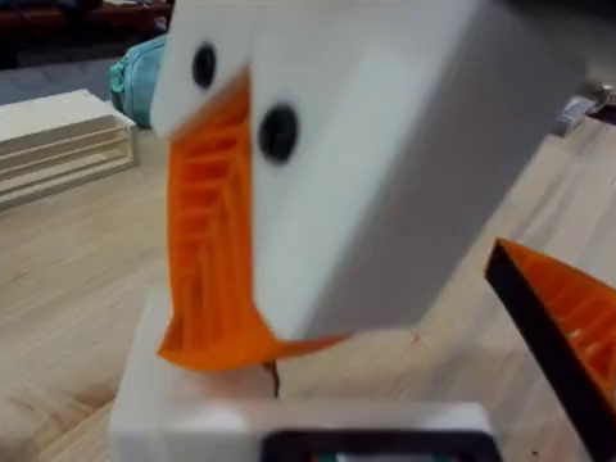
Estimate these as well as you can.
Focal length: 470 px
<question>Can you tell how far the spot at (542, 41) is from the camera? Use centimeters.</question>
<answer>Depth: 7.0 centimeters.</answer>
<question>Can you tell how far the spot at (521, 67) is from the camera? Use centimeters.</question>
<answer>Depth: 7.1 centimeters.</answer>
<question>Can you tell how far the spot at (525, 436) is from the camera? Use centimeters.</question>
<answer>Depth: 33.1 centimeters.</answer>
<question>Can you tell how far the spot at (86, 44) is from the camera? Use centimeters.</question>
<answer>Depth: 141.0 centimeters.</answer>
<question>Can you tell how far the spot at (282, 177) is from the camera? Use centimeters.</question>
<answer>Depth: 8.8 centimeters.</answer>
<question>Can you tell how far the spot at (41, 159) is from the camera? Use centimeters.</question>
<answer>Depth: 45.1 centimeters.</answer>
